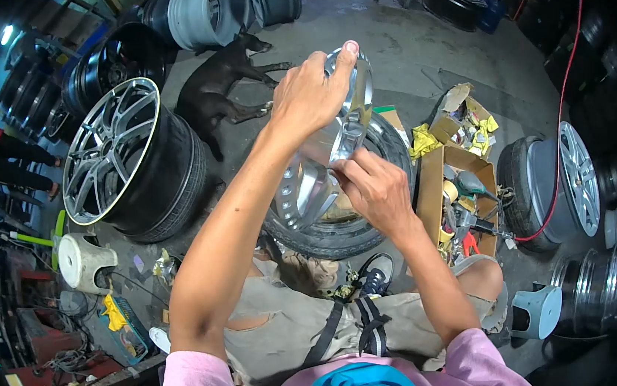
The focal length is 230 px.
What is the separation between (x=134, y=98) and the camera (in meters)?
0.584

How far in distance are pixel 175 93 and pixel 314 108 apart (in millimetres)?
1141

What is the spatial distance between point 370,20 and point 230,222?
4.885 feet

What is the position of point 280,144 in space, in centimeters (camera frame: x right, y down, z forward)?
(-2.6, -4.5, 20.6)

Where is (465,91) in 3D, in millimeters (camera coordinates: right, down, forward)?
(708, -470, 772)

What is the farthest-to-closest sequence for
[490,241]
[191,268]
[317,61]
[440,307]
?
[490,241], [440,307], [317,61], [191,268]

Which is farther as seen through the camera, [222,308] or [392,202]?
[392,202]

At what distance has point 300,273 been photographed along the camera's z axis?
66.7 centimetres

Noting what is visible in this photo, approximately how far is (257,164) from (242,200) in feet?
0.115

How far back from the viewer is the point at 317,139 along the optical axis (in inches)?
14.28

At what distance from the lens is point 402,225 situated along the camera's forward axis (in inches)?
11.97

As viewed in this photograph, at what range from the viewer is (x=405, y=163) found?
0.675m

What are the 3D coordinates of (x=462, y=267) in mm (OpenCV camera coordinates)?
(353, 164, 410)

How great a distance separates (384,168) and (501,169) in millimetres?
907

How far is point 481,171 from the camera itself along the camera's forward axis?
0.717 metres

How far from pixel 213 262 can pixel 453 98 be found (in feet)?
3.358

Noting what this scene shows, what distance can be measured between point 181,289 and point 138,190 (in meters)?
0.502

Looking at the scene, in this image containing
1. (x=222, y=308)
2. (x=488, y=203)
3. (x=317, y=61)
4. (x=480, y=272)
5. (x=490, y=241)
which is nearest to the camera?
(x=222, y=308)

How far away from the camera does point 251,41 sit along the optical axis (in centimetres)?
100.0

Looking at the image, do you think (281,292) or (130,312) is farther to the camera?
(130,312)

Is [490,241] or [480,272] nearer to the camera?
[480,272]

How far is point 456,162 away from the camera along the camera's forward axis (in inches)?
30.01

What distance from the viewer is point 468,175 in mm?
673
